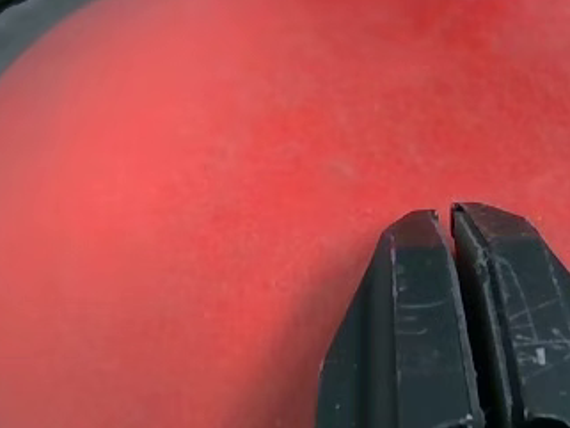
Q: Camera-wise, the spot at (201, 295) or the spot at (501, 286), which is closer?
A: The spot at (501, 286).
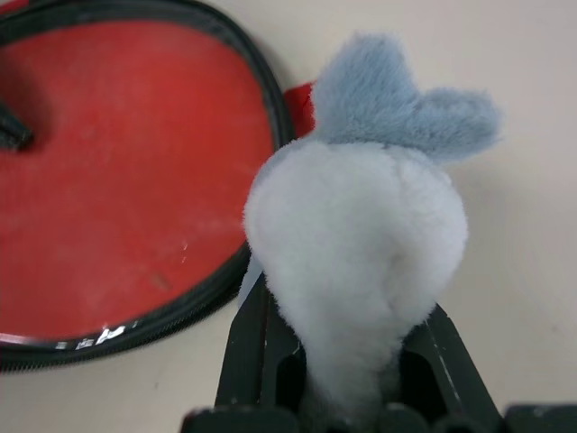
Q: Camera-wise, the spot at (108, 76) or the fluffy blue-and-white plush charm at (361, 225), which is closer?
A: The fluffy blue-and-white plush charm at (361, 225).
